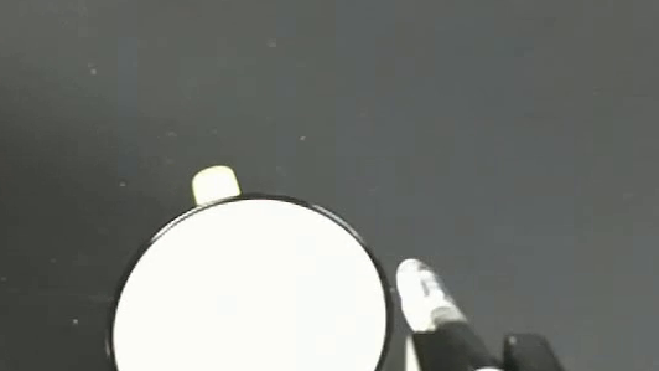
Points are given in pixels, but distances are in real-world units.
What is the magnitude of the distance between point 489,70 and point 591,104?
0.051m

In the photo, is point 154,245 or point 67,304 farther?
point 67,304

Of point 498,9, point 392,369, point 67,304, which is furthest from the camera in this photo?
point 498,9

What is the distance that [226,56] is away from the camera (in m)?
0.462

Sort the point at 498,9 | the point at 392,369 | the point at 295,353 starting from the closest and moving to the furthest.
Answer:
the point at 295,353
the point at 392,369
the point at 498,9

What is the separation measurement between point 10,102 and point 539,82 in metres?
0.258

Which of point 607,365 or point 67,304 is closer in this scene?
point 607,365

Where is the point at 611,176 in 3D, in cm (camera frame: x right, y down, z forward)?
(12.7, -0.3, 41.4)

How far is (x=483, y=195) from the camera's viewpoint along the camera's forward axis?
413 mm

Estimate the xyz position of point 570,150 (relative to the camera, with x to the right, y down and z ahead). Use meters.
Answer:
(0.110, -0.015, 0.422)

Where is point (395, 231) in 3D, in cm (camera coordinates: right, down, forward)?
(2.9, 2.1, 40.6)

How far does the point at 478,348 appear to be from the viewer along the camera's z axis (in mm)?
166

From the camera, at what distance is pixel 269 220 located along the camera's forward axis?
312mm

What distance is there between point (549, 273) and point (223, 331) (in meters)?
0.160

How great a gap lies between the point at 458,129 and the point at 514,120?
26mm

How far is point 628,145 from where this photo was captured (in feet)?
1.382

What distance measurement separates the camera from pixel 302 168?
426 mm

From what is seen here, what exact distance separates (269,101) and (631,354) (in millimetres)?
204

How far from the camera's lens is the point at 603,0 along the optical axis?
0.465 meters

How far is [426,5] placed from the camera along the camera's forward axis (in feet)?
1.543

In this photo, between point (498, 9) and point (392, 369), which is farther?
point (498, 9)

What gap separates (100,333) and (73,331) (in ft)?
0.041

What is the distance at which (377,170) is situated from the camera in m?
0.423
